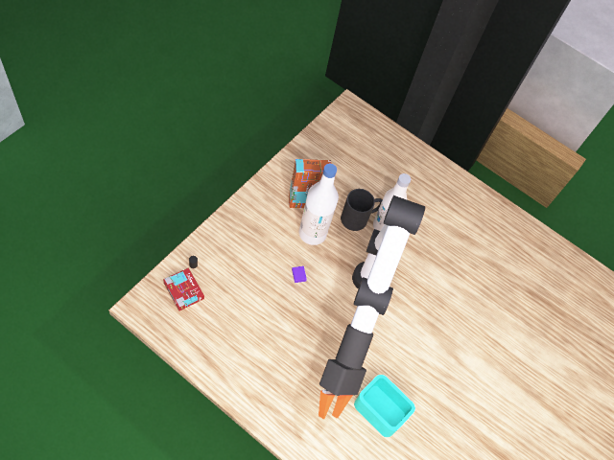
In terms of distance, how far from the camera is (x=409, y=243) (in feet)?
6.03

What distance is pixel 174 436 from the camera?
7.673ft

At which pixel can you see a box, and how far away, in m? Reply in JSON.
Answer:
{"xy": [183, 288], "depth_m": 1.663}

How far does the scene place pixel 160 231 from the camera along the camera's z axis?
2.72m

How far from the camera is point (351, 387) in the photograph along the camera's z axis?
135.2 centimetres

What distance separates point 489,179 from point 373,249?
65.13 inches

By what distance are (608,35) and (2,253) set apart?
98.27 inches

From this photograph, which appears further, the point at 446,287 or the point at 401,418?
the point at 446,287

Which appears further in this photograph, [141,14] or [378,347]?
[141,14]

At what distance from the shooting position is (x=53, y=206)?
271.7 centimetres

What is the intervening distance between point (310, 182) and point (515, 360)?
690 millimetres

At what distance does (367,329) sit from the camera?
1.34 m

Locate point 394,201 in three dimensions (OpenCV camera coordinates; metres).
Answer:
(0.164, -0.053, 1.262)

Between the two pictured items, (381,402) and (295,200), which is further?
(295,200)

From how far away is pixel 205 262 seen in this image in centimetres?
173.4

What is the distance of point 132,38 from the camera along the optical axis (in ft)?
10.53

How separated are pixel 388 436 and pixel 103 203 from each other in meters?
1.67

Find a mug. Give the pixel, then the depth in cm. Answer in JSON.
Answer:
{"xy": [358, 203], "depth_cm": 184.9}

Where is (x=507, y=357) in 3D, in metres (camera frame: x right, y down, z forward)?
(0.508, 0.324, 1.710)
